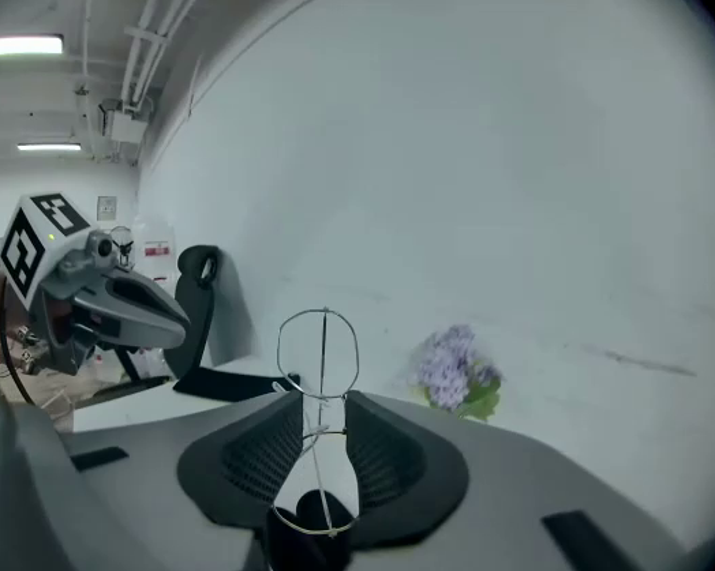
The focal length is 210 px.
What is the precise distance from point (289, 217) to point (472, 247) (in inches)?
17.07

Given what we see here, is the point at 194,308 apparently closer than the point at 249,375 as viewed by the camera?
No

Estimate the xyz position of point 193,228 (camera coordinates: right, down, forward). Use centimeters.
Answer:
(-88.5, -32.8, 89.8)

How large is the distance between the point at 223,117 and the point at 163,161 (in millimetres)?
1525

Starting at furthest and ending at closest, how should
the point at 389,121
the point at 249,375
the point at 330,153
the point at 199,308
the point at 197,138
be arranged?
the point at 197,138, the point at 199,308, the point at 249,375, the point at 330,153, the point at 389,121

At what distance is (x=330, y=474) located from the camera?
35.0cm

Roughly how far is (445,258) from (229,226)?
74.1 centimetres

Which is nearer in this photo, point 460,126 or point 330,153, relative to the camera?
point 460,126

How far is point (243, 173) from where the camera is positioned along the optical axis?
0.613 meters

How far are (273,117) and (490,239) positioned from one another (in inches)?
26.91

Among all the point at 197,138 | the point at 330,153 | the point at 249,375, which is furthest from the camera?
the point at 197,138

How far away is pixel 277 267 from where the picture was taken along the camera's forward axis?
562 millimetres

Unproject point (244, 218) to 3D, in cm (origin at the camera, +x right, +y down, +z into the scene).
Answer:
(-38.1, -23.6, 62.9)

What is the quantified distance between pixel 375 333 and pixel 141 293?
394mm

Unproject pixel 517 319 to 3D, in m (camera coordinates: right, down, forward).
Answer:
(0.258, 0.051, 0.293)

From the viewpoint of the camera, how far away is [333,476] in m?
0.347

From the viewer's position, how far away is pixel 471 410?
0.777ft

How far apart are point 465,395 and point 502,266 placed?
0.203 meters

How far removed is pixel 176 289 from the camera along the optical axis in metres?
0.797

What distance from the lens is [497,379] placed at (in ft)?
0.766

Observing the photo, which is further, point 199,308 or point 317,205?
point 199,308

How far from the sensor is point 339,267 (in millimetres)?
458

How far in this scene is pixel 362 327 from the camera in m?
0.442
